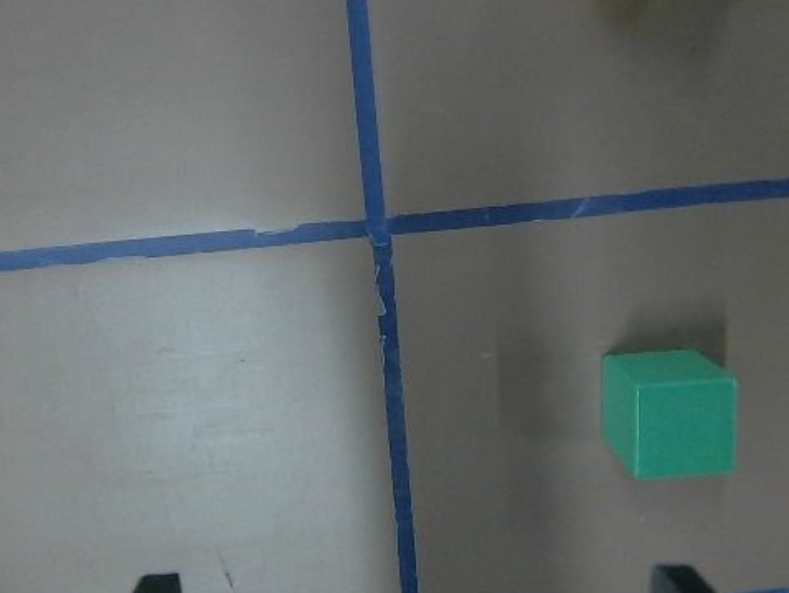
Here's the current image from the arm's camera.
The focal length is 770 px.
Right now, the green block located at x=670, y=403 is 9.7 in from the gripper tips.
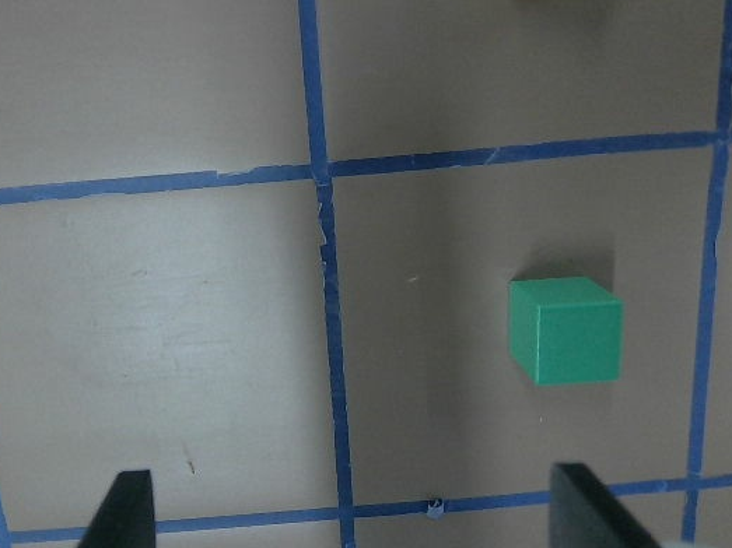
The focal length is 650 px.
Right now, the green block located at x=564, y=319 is 9.7 in from the gripper tips.
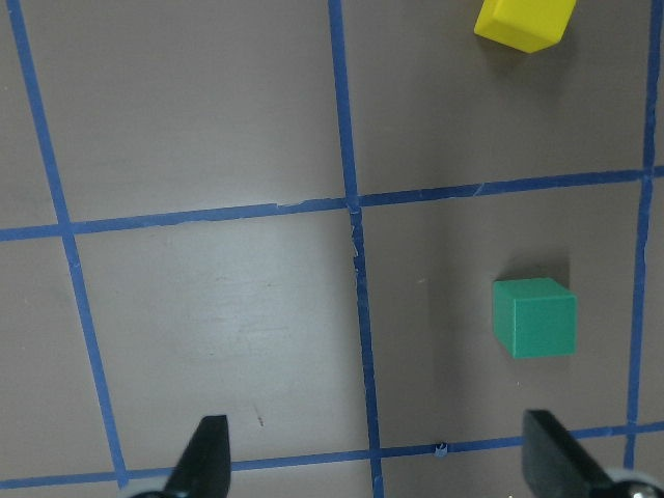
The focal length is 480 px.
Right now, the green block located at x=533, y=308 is 9.8 in from the gripper tips.
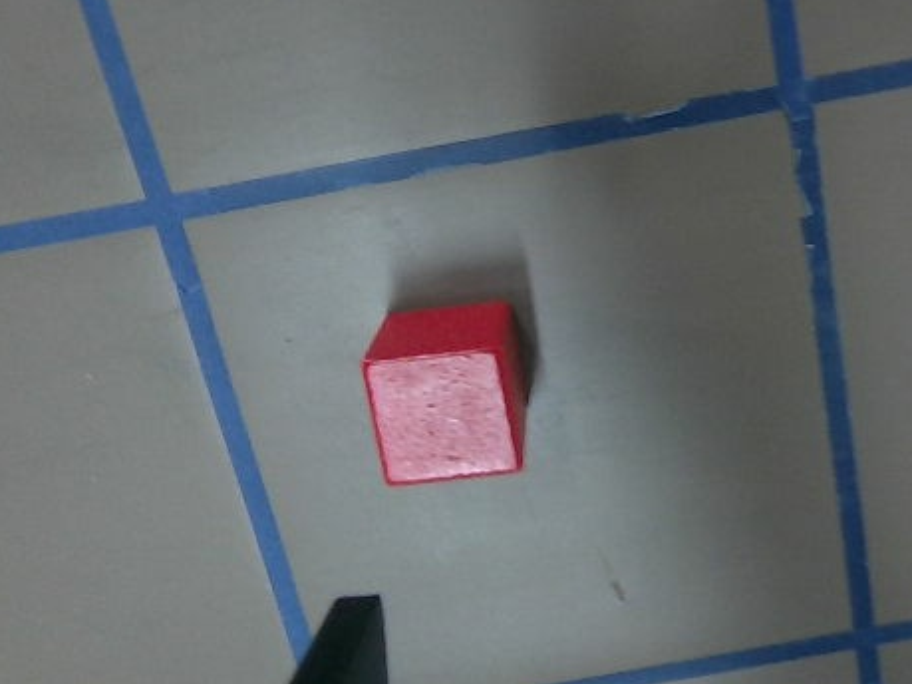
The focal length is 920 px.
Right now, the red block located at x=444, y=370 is 6.5 in from the gripper tips.
